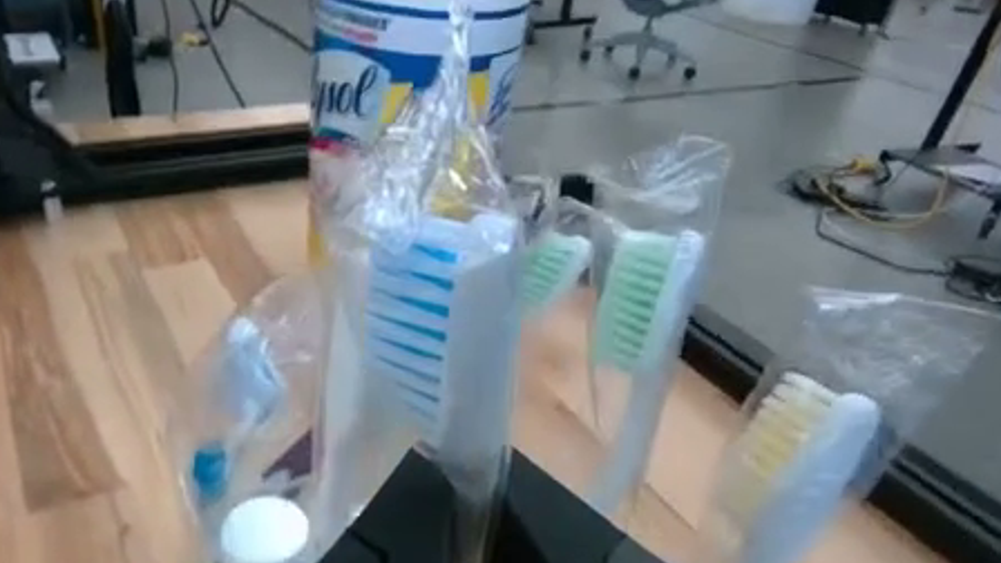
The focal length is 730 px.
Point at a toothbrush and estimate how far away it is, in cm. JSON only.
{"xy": [655, 266], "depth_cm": 13.3}
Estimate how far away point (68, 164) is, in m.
0.52
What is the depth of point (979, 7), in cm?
543.2
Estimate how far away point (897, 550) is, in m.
0.33
